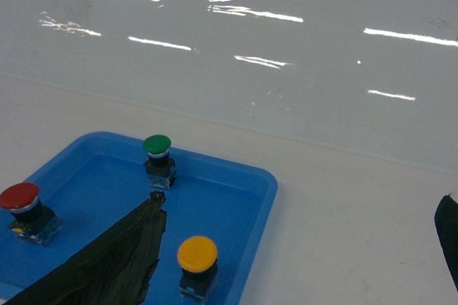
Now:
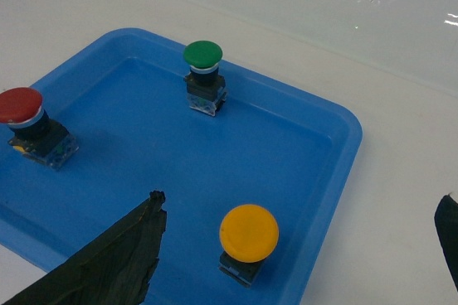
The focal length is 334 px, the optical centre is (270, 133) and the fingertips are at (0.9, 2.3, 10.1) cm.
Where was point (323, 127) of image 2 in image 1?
[250, 186]
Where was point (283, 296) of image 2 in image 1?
[227, 301]
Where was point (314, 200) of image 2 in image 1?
[246, 236]
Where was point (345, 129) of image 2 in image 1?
[266, 185]
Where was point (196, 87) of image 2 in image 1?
[153, 168]
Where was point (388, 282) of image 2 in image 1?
[305, 285]
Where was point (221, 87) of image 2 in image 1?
[172, 166]
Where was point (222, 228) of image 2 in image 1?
[179, 253]
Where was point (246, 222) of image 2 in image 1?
[194, 246]
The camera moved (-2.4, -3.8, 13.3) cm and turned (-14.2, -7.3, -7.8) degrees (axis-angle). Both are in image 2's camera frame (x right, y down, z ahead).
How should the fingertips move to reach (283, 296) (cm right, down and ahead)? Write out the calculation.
Same point in image 1: (227, 301)
Lens distortion: small
Without the rotation = (227, 301) rotated by (14.2, 7.3, 7.8) degrees = (257, 202)
Disparity in y = 202 − 296 = -94 px
Pixels from centre = 202 − 133 = 69 px
Depth = (focal length × move down − pixels from centre × move ahead) ÷ disparity = (334 × (-3.8) − 69 × 13.3) ÷ (-94) = (-1269.2 − 917.7) ÷ (-94) = -2186.9 ÷ (-94) = 23.3 cm
Right of the camera = (x − centre x) × depth ÷ focal length = (283 − 270) × 23.3 ÷ 334 = 0.9 cm
Down from the camera = (y − centre y) × depth ÷ focal length = (296 − 133) × 23.3 ÷ 334 = 11.4 cm
From the fingertips = (right, down, depth) − fingertips = (0.9, 11.4, 23.3) − (0.9, 2.3, 10.1) = (0.0, 9.1, 13.2) cm
If I closed now, would that point be between the fingertips? no
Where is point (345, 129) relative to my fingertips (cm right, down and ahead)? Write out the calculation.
Same point in image 1: (266, 185)
Lens distortion: small
Without the rotation = (266, 185) rotated by (14.2, 7.3, 7.8) degrees = (307, 104)
Disparity in x = 307 − 345 = -38 px
Pixels from centre = 307 − 270 = 37 px
Depth = (focal length × move right − pixels from centre × move ahead) ÷ disparity = (334 × (-2.4) − 37 × 13.3) ÷ (-38) = (-801.6 − 492.1) ÷ (-38) = -1293.7 ÷ (-38) = 34.0 cm
Right of the camera = (x − centre x) × depth ÷ focal length = (345 − 270) × 34.0 ÷ 334 = 7.6 cm
Down from the camera = (y − centre y) × depth ÷ focal length = (129 − 133) × 34.0 ÷ 334 = -0.4 cm
From the fingertips = (right, down, depth) − fingertips = (7.6, -0.4, 34.0) − (0.9, 2.3, 10.1) = (6.7, -2.7, 23.9) cm
If I closed now, would that point be between the fingertips? no
